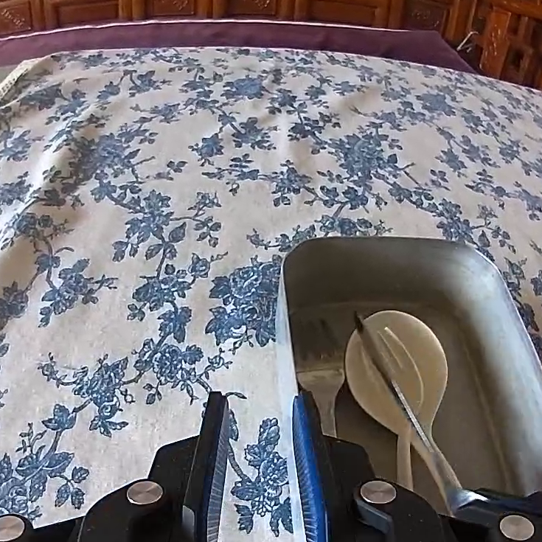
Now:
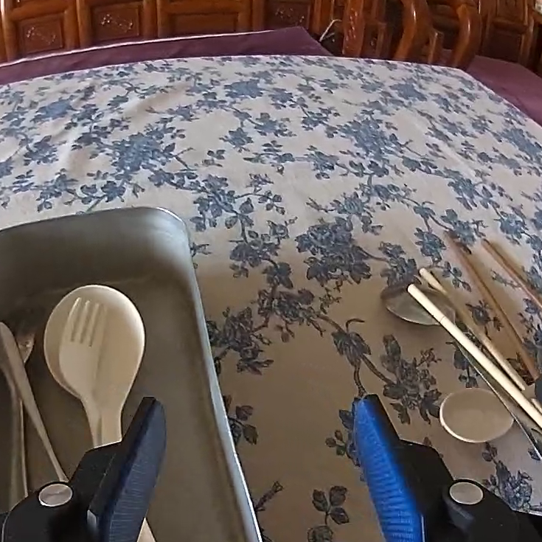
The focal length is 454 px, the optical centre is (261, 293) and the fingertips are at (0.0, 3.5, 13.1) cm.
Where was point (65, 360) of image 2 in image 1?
[374, 384]
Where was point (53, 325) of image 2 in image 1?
[357, 346]
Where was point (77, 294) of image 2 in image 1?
[381, 317]
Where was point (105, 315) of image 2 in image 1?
[420, 346]
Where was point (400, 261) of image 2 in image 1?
out of view
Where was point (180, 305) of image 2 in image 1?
[459, 338]
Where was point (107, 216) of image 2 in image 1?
[414, 243]
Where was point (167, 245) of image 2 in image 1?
[462, 281]
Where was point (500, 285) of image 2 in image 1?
out of view
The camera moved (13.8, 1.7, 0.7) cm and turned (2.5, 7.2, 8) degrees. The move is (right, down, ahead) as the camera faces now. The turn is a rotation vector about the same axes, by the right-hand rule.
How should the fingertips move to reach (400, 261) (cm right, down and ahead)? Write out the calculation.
Same point in image 1: out of view, so can't triangulate
Depth ≈ 30.9 cm
Right of the camera ≈ 9.7 cm
Down from the camera ≈ -2.2 cm
From the fingertips = (right, down, depth) − fingertips = (9.7, -2.2, 30.9) − (0.0, 3.5, 13.1) = (9.7, -5.7, 17.8) cm
If I closed now, would that point be between the fingertips? no
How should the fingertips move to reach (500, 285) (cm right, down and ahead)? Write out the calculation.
Same point in image 1: out of view, so can't triangulate
Depth ≈ 29.8 cm
Right of the camera ≈ 17.3 cm
Down from the camera ≈ -0.6 cm
From the fingertips = (right, down, depth) − fingertips = (17.3, -0.6, 29.8) − (0.0, 3.5, 13.1) = (17.3, -4.1, 16.7) cm
If I closed now, would that point be between the fingertips? no
